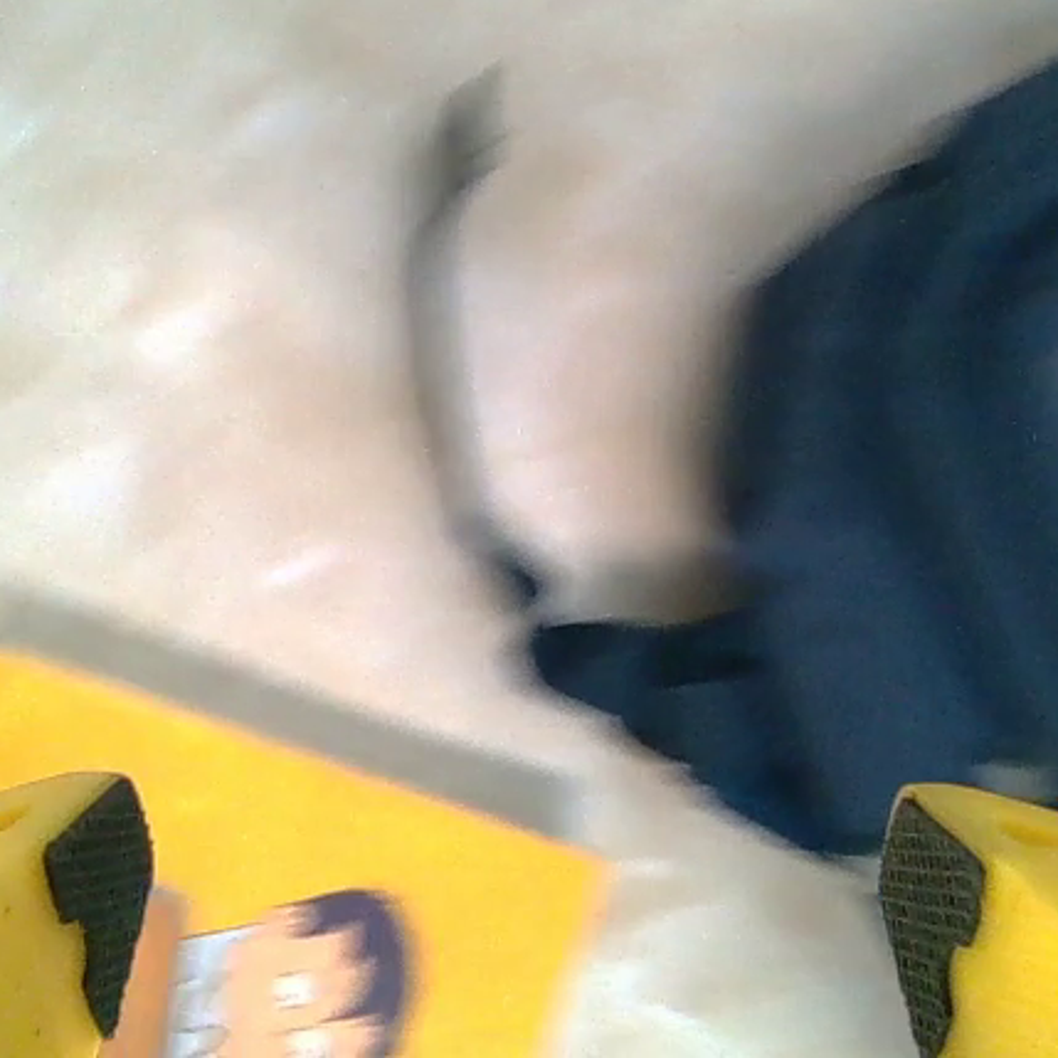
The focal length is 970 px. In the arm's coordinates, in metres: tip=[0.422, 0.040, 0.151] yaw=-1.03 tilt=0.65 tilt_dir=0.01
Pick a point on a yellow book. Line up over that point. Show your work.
Yellow book: pixel (302, 859)
Where the gripper would land: (294, 676)
Offset right in the picture ≈ 0.000 m
Offset up in the picture ≈ -0.037 m
Picture right, in the arm's axes = (cos(yaw), sin(yaw)) = (cos(-1.03), sin(-1.03)) = (0.515, -0.857)
Picture up, in the arm's axes = (-sin(yaw), cos(yaw)) = (0.857, 0.515)
Move = offset right × picture right + offset up × picture up = 0.000 × (0.515, -0.857) + (-0.037) × (0.857, 0.515) = (-0.032, -0.019) m
Goal = tip + move = (0.422, 0.040) + (-0.032, -0.019) = (0.390, 0.021) m
Distance to move = √((-0.032)² + (-0.019)²) = 0.037 m
Lined up before the move (within 0.02 m)? 0.037 ≥ 0.02, so no
